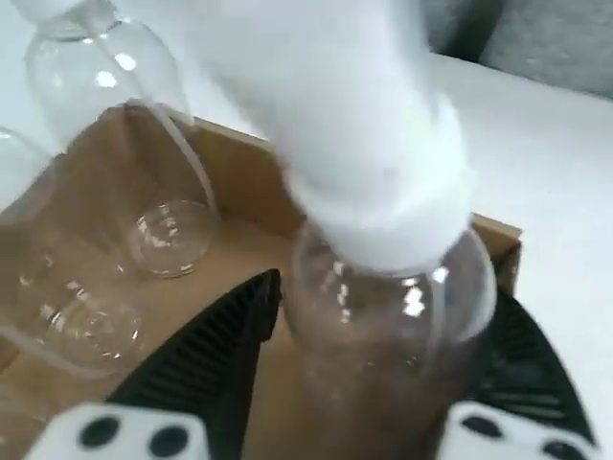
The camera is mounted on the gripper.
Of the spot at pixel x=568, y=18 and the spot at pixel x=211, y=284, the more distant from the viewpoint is the spot at pixel x=568, y=18.
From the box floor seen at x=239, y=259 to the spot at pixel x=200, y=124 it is 60 mm.
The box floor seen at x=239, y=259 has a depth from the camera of 189 mm.
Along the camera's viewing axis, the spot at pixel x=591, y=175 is 215 mm out.
